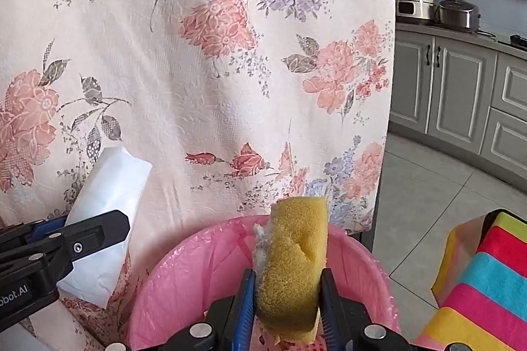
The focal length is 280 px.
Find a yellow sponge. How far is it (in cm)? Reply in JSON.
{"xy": [288, 290], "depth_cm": 11.0}
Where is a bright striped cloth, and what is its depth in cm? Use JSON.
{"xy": [521, 279], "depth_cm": 26.7}
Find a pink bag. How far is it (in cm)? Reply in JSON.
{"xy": [204, 269], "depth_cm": 32.2}
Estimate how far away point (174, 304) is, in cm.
29.1
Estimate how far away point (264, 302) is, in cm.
11.0
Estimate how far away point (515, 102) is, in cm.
103.3
